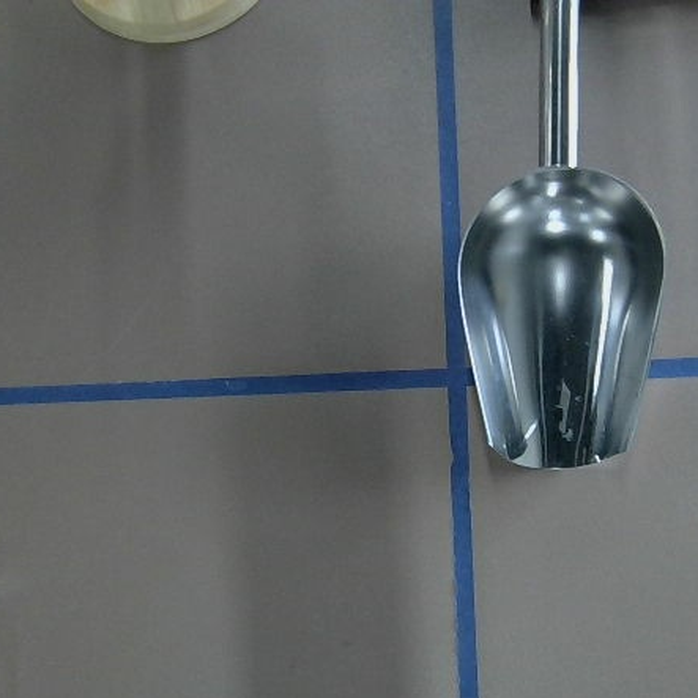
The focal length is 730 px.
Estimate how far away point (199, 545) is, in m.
0.40
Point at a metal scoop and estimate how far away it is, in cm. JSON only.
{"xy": [563, 251], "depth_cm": 35.0}
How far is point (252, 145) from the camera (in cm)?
41.1
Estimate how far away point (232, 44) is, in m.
0.42
